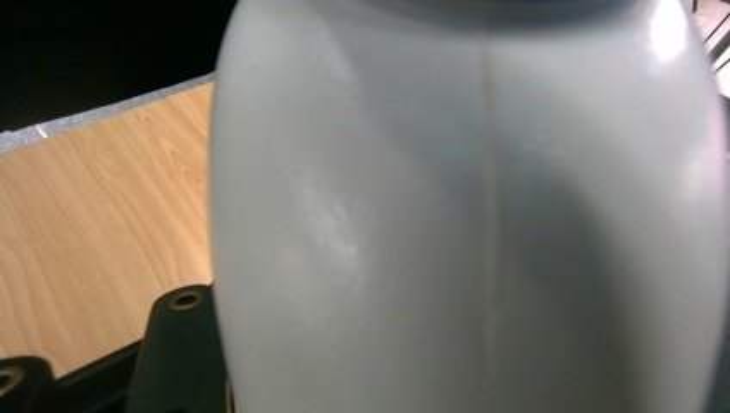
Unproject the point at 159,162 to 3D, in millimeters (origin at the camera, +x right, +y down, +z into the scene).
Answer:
(-233, -49, 423)

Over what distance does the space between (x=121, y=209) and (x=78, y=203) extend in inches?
1.72

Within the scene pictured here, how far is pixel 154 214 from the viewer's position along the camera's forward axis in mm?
378

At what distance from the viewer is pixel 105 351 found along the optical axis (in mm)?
292

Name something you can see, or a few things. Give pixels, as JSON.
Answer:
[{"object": "bottle", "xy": [465, 214]}]

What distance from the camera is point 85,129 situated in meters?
0.445

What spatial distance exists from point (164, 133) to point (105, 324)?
0.240 metres

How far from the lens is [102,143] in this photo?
0.434 metres

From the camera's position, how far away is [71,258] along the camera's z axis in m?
0.339

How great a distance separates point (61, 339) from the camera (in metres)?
0.294

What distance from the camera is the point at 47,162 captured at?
407 mm

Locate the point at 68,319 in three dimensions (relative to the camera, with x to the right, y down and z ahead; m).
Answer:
(-0.243, 0.093, 0.305)

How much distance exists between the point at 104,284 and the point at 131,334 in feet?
0.192

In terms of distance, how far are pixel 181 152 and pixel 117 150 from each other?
0.070 m

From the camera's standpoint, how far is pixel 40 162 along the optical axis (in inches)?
16.00
